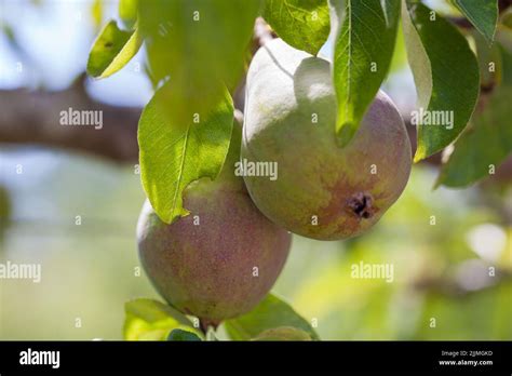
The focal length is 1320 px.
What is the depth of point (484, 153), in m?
0.714
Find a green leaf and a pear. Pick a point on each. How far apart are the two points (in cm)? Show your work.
Green leaf: at (180, 151), depth ≈ 56.6 cm
Pear: at (315, 151), depth ≈ 52.9 cm
Offset in the image plane ≈ 5.6 cm
Depth offset = 56.6 - 52.9 = 3.7 cm
Distance = √(offset in the image plane² + depth offset²) = √(5.6² + 3.7²) = 6.7 cm
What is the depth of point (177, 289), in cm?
60.5
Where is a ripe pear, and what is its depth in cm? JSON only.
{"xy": [213, 249], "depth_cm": 59.4}
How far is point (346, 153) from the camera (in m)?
0.530
